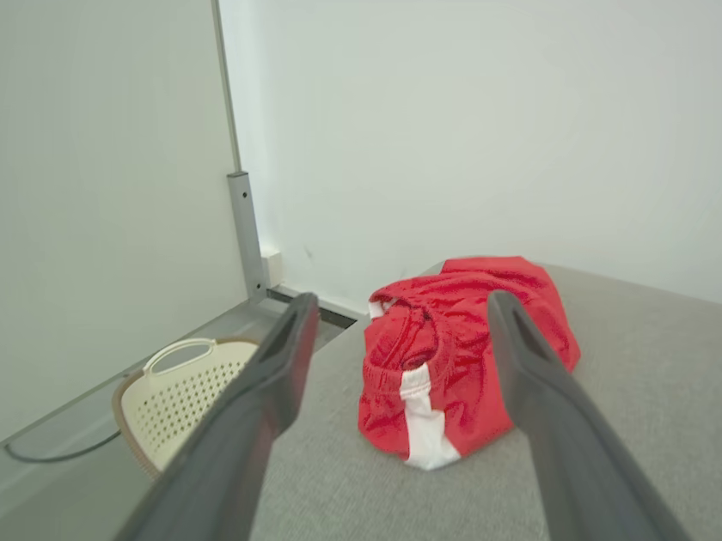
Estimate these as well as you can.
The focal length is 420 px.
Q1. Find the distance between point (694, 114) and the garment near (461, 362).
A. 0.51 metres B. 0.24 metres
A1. A

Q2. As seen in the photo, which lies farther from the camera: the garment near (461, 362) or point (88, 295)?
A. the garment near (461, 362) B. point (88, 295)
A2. B

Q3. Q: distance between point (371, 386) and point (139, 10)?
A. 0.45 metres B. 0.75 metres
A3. B

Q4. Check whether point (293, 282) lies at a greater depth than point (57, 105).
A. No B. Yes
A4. B

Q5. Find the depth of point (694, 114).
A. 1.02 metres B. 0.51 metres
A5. B

